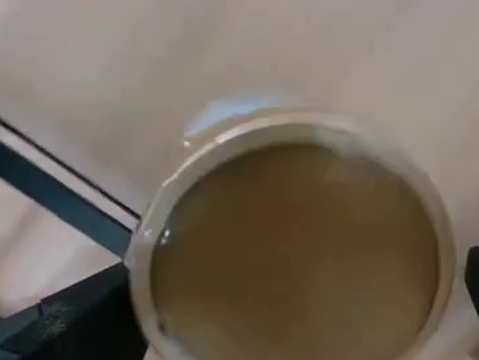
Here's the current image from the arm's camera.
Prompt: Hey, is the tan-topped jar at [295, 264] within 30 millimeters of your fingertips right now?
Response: Yes.

